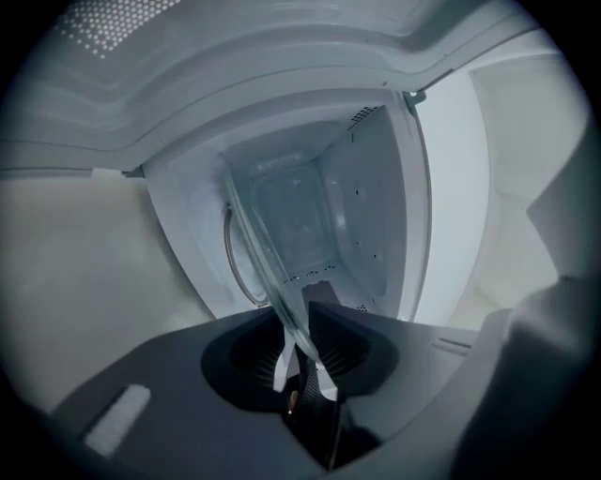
(1) Is the point at (196, 182) farther from the camera than the point at (225, 199)? Return a boolean.
Solution: false
(2) Report the depth difference of the point at (214, 230) with respect to the point at (242, 111). I need it in meters.
Solution: 0.073m
(3) How far away does the point at (377, 137) sit from the point where this was shot in meters?
Solution: 0.100m
(4) How much more distant than the point at (365, 306) is the point at (333, 259) in meters?
Solution: 0.170m
